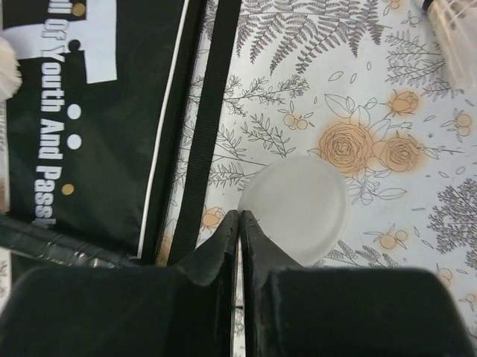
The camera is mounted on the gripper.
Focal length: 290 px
**Distance of the white feather shuttlecock located at <452, 18> from the gripper fingertips? Give it in millimetres.**
197 mm.

